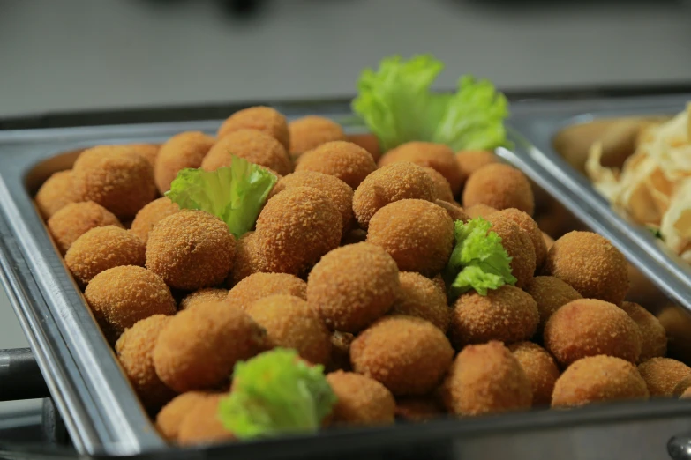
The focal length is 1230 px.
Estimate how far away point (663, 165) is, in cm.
67.5
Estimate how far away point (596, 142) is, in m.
0.735
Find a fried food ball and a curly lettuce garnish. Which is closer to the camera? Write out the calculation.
Fried food ball: at (206, 345), depth ≈ 44.4 cm
Curly lettuce garnish: at (428, 109), depth ≈ 67.5 cm
Comparison: 44.4 < 67.5
Closer to the camera: fried food ball
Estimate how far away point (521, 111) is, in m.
0.729
